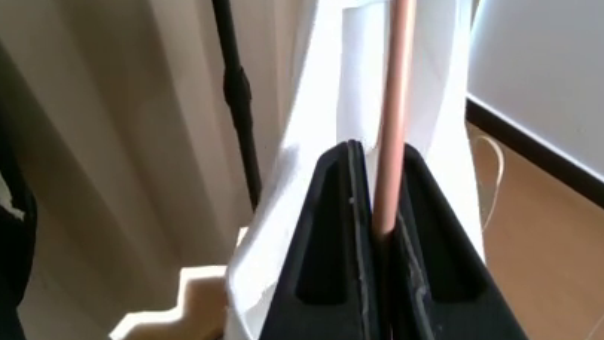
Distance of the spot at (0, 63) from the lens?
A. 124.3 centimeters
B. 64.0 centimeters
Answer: B
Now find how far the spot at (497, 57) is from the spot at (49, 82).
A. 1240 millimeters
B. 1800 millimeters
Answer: A
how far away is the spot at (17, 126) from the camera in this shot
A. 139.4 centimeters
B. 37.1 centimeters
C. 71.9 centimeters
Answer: C
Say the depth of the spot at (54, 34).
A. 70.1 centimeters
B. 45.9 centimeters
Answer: A
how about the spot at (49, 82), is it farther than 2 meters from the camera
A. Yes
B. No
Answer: B
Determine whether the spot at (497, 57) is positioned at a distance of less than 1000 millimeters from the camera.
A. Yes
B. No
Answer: B
